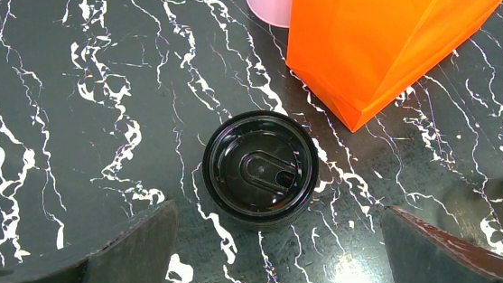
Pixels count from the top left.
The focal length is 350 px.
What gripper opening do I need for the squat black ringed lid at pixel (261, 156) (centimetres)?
8.8 cm.
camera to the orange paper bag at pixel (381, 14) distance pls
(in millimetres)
226 mm.
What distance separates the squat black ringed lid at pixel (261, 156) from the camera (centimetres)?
29.0 cm.
